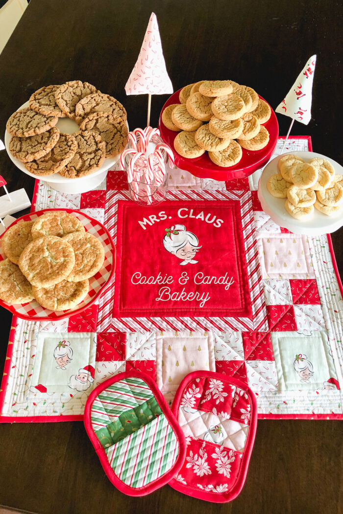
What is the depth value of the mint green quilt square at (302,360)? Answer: 34.5 inches.
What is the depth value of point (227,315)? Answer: 35.8 inches.
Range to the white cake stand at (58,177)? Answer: Estimated at 35.1 inches.
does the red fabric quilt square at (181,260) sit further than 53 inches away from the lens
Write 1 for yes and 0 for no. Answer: 0
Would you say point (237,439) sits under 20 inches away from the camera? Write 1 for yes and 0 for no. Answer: 0
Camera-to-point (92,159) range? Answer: Approximately 35.3 inches.
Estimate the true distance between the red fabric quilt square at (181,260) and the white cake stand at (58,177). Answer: It comes to 11.2 inches.
